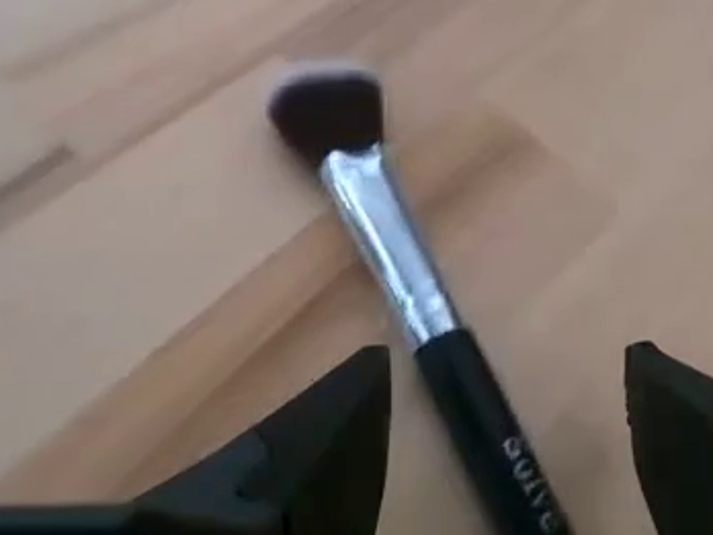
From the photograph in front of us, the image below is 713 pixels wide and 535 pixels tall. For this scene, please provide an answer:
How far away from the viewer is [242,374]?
0.13 m

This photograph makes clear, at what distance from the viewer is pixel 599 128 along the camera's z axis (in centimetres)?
15.9

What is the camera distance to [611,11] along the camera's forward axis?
17.7 centimetres

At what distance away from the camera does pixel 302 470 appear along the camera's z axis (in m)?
0.07

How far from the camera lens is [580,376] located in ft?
0.43

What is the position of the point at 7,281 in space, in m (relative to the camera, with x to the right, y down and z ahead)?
(-0.070, 0.003, 0.145)

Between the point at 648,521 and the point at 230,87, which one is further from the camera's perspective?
the point at 230,87

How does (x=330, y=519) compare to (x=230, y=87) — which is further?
(x=230, y=87)

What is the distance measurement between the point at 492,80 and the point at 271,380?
92mm

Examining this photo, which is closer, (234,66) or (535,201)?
(535,201)

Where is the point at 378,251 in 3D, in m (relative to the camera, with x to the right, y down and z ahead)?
(0.005, -0.003, 0.132)

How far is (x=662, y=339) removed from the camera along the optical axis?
13.3 centimetres

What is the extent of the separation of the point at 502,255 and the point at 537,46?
0.212 ft

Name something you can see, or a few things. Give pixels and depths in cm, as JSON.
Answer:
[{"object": "dark tuft", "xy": [326, 105], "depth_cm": 14.8}]

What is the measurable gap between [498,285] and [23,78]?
0.403 ft

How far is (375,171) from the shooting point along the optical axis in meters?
0.14

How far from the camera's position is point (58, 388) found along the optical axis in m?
0.13

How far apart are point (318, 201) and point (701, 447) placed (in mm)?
99
